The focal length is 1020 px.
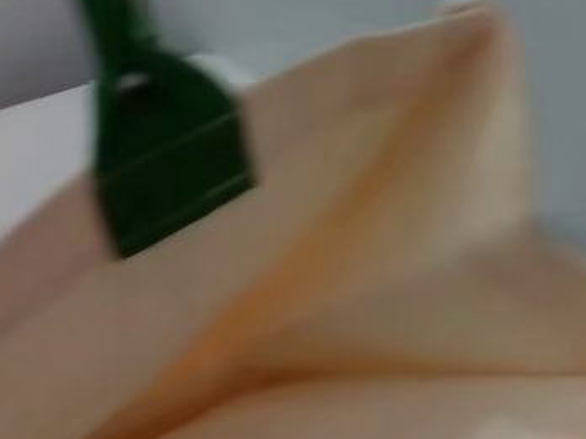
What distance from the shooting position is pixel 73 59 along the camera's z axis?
0.835 metres

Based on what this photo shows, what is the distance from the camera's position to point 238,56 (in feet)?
2.482

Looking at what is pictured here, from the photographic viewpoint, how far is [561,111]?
1.602 ft

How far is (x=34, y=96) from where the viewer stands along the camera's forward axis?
828 millimetres

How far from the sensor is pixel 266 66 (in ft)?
2.381

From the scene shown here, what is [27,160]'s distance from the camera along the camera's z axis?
2.177 ft

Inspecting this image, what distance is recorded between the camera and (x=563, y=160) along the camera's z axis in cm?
50.2
